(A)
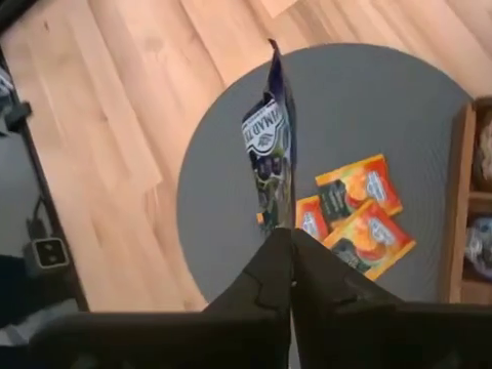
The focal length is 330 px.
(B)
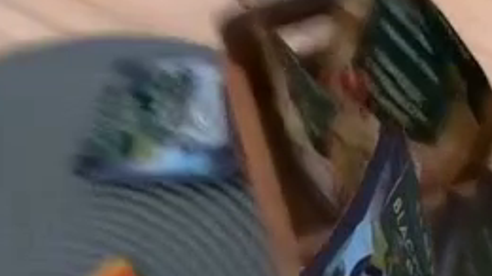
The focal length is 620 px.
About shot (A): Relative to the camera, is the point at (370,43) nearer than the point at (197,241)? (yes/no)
Yes
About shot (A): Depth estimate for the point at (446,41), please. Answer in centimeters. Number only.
34
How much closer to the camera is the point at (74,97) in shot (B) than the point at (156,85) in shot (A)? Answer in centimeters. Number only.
17
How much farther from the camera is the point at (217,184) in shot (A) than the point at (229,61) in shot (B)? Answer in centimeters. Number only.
20
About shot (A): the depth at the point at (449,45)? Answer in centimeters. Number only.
34
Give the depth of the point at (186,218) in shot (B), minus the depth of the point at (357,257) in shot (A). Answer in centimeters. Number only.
-9
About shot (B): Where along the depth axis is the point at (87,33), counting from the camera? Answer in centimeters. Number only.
32
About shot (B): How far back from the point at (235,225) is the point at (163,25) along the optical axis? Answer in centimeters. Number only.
6
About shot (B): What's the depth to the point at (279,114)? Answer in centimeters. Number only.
21
